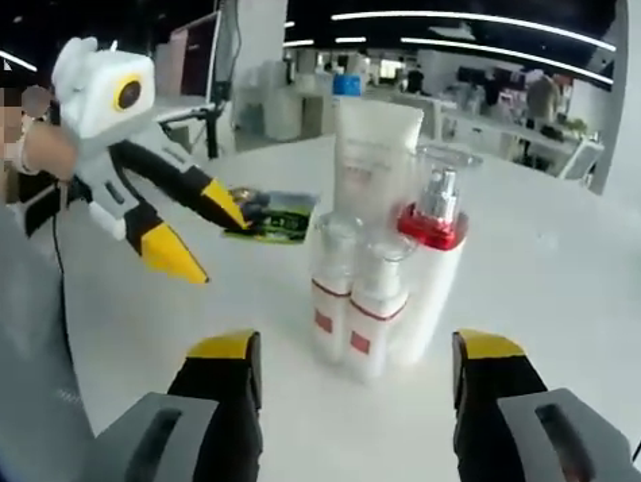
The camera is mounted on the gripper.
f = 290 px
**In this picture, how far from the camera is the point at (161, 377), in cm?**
19 centimeters

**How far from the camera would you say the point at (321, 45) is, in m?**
4.30 meters

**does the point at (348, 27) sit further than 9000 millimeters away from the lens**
no

